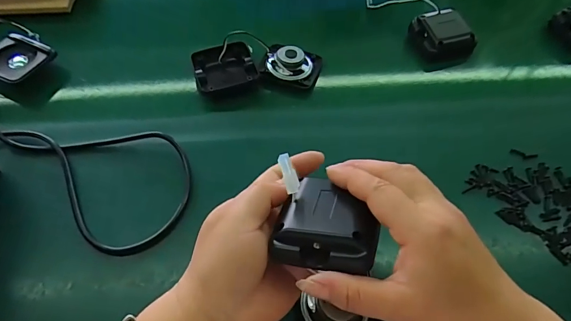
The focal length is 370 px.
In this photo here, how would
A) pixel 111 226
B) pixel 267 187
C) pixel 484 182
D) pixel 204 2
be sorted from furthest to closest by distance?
pixel 204 2
pixel 484 182
pixel 111 226
pixel 267 187

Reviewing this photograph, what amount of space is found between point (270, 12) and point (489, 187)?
548mm

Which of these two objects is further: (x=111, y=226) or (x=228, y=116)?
(x=228, y=116)

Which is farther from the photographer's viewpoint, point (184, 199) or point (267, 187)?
point (184, 199)

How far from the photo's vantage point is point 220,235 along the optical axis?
0.225 m

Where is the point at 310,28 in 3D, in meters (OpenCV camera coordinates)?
(0.051, -0.271, 0.767)

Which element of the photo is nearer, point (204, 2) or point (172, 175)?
point (172, 175)

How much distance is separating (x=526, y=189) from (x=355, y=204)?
0.778ft

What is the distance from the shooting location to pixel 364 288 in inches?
8.12

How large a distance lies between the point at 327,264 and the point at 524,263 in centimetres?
22.4

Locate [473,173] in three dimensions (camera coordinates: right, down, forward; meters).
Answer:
(0.192, 0.014, 0.382)

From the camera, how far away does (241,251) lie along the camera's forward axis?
21.7 centimetres

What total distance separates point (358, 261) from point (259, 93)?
28.8 cm

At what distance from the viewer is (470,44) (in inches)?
19.05

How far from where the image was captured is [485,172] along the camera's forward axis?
382 mm

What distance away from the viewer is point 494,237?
34.6 centimetres

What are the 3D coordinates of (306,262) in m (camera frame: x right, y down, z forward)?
(0.012, 0.060, 0.220)

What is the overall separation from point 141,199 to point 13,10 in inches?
12.19

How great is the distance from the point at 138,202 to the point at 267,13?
526mm

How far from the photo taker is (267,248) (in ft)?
0.760

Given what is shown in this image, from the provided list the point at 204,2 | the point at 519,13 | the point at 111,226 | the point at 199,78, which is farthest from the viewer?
the point at 519,13

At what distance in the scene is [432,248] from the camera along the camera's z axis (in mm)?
194

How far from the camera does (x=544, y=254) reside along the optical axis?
0.337 metres
